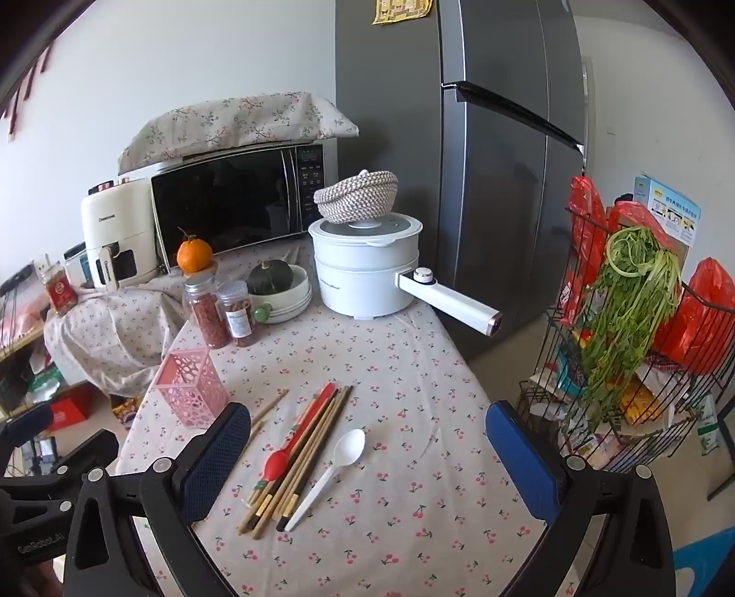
The camera's distance to point [325, 394] comes out to 41.7 centimeters.
Looking at point [169, 436] and point [185, 339], the camera sits closer to point [169, 436].
Of point [285, 408] and point [524, 471], the one nearer the lens is point [524, 471].
In this photo, of point [491, 362] and point [432, 428], the one closer to the camera is point [432, 428].
